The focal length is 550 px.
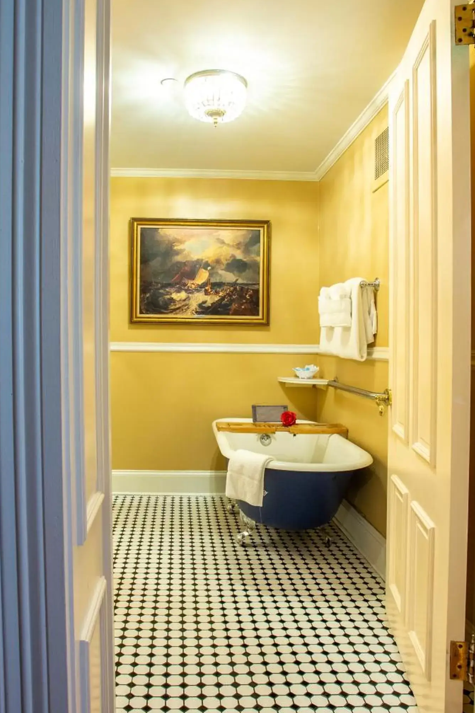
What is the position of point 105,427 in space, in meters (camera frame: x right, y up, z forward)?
(-0.30, -0.16, 1.28)

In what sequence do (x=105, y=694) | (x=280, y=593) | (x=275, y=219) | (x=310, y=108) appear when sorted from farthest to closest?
(x=275, y=219), (x=310, y=108), (x=280, y=593), (x=105, y=694)

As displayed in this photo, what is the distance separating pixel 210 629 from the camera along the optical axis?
2.30 meters

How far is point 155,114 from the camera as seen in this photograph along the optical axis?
324cm

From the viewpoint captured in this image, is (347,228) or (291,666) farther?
(347,228)

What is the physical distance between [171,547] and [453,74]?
2768 mm

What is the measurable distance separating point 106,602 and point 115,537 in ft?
7.22

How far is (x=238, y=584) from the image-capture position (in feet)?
8.91

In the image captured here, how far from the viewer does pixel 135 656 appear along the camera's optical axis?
6.93ft

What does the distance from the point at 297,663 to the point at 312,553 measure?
1119 millimetres

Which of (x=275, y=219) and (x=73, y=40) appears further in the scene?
(x=275, y=219)

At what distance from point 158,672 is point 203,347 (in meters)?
2.59

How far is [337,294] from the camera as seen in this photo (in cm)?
336

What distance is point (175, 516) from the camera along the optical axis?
381cm

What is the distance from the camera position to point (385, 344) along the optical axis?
2.85 metres

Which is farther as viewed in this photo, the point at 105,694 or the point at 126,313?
the point at 126,313

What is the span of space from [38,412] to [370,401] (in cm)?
250

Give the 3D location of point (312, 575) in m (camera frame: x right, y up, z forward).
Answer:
(0.39, -1.13, 2.82)

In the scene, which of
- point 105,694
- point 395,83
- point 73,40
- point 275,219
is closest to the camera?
point 73,40

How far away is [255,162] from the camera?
407 centimetres

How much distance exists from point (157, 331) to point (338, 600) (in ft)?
8.12

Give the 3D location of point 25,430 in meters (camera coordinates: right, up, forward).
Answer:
(-0.31, -0.11, 0.83)

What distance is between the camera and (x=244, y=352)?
4304 millimetres
